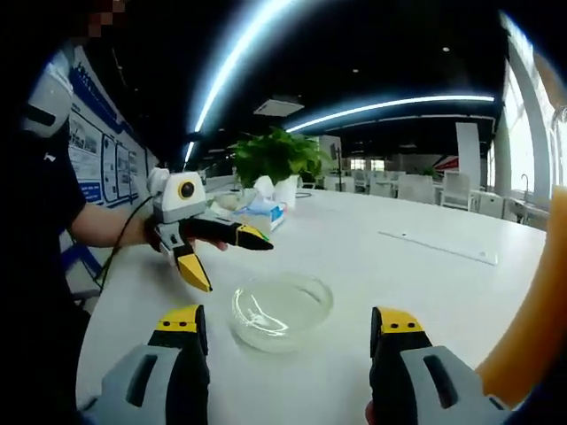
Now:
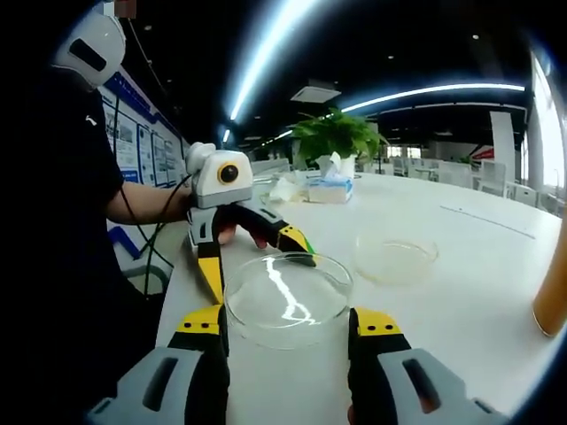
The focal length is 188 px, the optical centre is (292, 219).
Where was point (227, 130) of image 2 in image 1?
[191, 142]
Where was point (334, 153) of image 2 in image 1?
[264, 178]
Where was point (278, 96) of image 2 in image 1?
[242, 109]
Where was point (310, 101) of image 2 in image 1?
[273, 114]
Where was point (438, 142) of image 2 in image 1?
[401, 154]
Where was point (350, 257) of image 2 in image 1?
[233, 306]
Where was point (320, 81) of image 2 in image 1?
[283, 95]
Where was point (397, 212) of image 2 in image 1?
[321, 244]
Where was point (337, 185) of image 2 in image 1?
[261, 214]
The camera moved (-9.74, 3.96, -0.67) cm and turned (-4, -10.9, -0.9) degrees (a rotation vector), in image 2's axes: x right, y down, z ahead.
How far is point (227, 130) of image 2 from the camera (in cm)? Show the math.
Match in image 1: (191, 142)
Lens distortion: too large to triangulate
Estimated depth: about 553.2 cm
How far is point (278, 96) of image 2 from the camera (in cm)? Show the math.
Match in image 1: (242, 109)
Lens distortion: too large to triangulate
Estimated depth: about 393.3 cm
